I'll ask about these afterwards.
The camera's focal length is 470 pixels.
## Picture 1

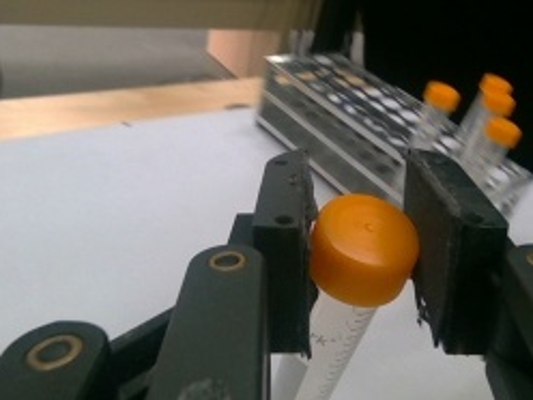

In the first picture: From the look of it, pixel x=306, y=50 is 184.9 cm from the camera.
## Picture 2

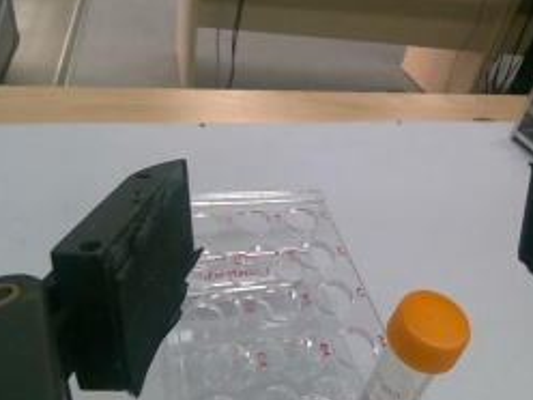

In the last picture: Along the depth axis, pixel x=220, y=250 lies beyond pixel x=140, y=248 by 13.3 cm.
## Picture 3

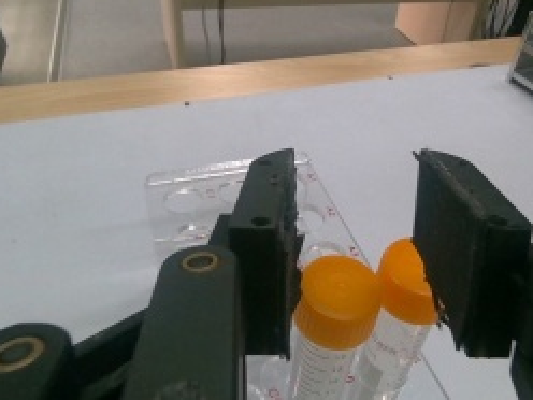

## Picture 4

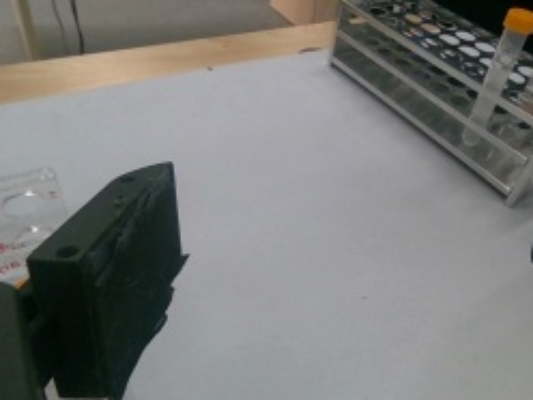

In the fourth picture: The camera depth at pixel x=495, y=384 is 24.5 cm.
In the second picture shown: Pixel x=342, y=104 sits 52.3 cm from the camera.
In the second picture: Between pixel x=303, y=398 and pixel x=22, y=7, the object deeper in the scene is pixel x=22, y=7.
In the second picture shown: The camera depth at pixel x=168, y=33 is 228.3 cm.
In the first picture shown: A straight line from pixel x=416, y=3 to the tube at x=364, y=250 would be 134.1 cm long.
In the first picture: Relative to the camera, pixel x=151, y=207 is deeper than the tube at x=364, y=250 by 27.0 cm.
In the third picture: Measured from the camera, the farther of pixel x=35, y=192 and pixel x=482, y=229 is pixel x=35, y=192.
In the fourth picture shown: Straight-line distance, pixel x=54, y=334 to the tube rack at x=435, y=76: 38.2 cm.
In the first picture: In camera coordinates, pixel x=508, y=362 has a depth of 7.3 cm.
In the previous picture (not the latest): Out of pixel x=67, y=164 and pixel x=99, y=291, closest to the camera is pixel x=99, y=291.
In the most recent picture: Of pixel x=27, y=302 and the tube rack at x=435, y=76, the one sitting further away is the tube rack at x=435, y=76.
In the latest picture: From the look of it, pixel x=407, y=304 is 27.8 cm from the camera.
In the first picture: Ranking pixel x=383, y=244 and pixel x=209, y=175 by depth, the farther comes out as pixel x=209, y=175.
